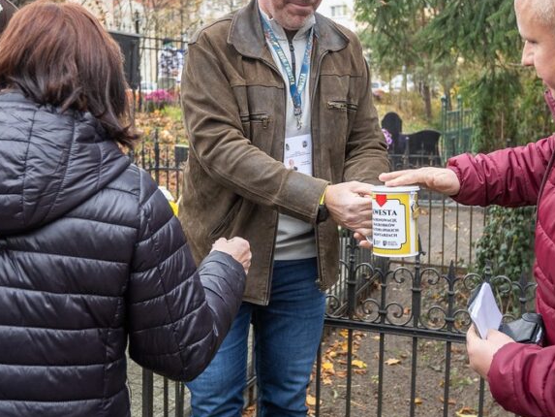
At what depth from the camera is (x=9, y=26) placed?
166 centimetres

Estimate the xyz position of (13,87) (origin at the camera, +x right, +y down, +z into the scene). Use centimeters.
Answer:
(-60, -28, 161)

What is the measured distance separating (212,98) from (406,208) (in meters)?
0.73

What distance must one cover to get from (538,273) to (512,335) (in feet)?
0.49

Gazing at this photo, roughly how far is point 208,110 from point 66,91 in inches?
31.3

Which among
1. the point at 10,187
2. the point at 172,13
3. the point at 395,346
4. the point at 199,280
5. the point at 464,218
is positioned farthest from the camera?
the point at 172,13

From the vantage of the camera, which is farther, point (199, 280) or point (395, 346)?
point (395, 346)

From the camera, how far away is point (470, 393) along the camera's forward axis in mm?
5100

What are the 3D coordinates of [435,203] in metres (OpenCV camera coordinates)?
(2.59, -0.09, 11.56)

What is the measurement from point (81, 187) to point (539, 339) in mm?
1054

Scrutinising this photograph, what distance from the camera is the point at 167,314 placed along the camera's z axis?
5.37 ft

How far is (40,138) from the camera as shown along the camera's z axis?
4.90 ft

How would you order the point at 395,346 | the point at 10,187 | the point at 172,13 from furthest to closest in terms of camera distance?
the point at 172,13 > the point at 395,346 > the point at 10,187

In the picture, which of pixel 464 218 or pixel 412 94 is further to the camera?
pixel 412 94

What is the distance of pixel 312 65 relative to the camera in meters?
2.48

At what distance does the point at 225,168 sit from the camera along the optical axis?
89.8 inches

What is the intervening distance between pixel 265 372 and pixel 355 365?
9.88 ft

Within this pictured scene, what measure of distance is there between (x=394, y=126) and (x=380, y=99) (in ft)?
44.5

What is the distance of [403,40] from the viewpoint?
6.97 m

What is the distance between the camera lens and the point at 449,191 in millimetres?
2101

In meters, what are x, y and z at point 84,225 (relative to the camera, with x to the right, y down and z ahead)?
(-0.41, 0.04, 1.52)

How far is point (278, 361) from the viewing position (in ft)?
8.46
